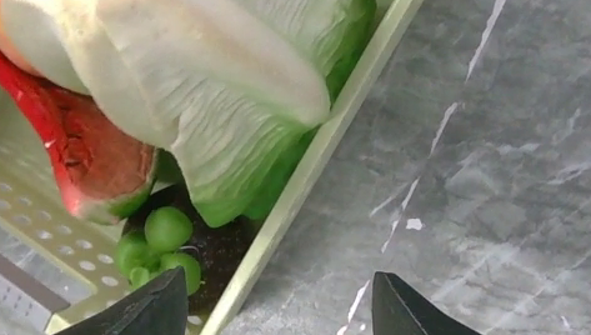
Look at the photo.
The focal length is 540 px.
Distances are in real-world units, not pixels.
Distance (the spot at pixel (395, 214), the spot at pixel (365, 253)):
0.025 meters
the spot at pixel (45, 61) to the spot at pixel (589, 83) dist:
0.230 meters
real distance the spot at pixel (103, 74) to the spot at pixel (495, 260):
0.208 meters
